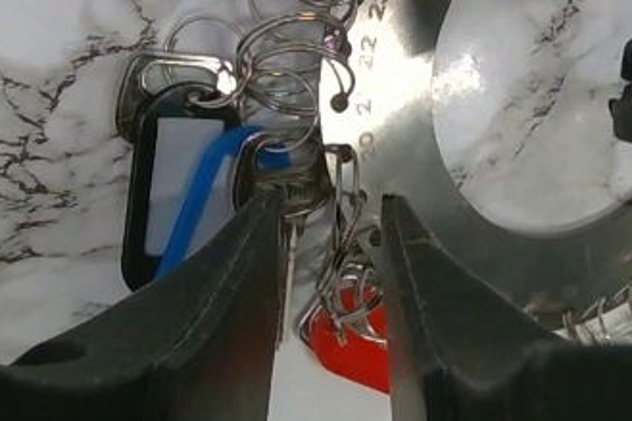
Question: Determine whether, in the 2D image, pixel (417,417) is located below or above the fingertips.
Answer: below

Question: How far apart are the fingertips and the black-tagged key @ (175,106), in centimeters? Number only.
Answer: 3.8

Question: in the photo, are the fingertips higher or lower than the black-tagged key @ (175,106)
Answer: lower

